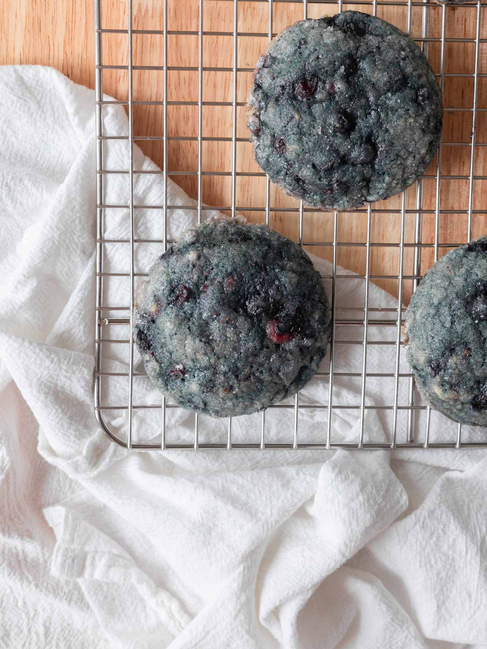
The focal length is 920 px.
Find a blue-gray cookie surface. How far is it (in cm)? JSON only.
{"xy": [345, 110], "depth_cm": 32.1}
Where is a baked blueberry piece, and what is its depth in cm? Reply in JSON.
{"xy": [232, 319], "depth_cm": 32.3}
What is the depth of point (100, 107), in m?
0.351
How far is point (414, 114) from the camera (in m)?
0.323
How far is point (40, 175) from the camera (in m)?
0.368
